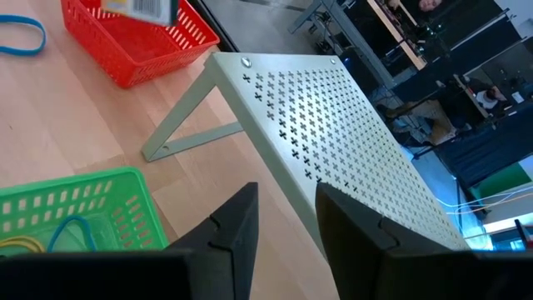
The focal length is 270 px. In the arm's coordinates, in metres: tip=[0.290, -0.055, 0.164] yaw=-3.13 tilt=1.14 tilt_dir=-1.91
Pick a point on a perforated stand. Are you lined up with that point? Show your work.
Perforated stand: at (321, 137)
Going straight down, the gripper lands at: (142, 280)
Offset right in the picture: about 0.073 m
Offset up in the picture: about 0.094 m
Picture right, in the arm's axes = (cos(yaw), sin(yaw)) = (cos(-3.13), sin(-3.13)) = (-1.000, -0.012)
Picture up, in the arm's axes = (-sin(yaw), cos(yaw)) = (0.012, -1.000)
Move = offset right * picture right + offset up * picture up = 0.073 * (-1.000, -0.012) + 0.094 * (0.012, -1.000) = (-0.072, -0.095) m
Goal = tip + move = (0.290, -0.055) + (-0.072, -0.095) = (0.218, -0.150) m
Length of the move = sqrt((-0.072)^2 + (-0.095)^2) = 0.119 m
Lined up (within 0.02 m)? 0.119 >= 0.02, so no
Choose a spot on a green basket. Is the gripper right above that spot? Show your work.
Green basket: at (104, 196)
Going straight down, the gripper lands at: (142, 280)
Offset right in the picture: about -0.053 m
Offset up in the picture: about 0.049 m
Picture right, in the arm's axes = (cos(yaw), sin(yaw)) = (cos(-3.13), sin(-3.13)) = (-1.000, -0.012)
Picture up, in the arm's axes = (-sin(yaw), cos(yaw)) = (0.012, -1.000)
Move = offset right * picture right + offset up * picture up = -0.053 * (-1.000, -0.012) + 0.049 * (0.012, -1.000) = (0.054, -0.048) m
Goal = tip + move = (0.290, -0.055) + (0.054, -0.048) = (0.344, -0.103) m
Length of the move = sqrt(0.054^2 + (-0.048)^2) = 0.072 m
Lined up (within 0.02 m)? 0.072 >= 0.02, so no
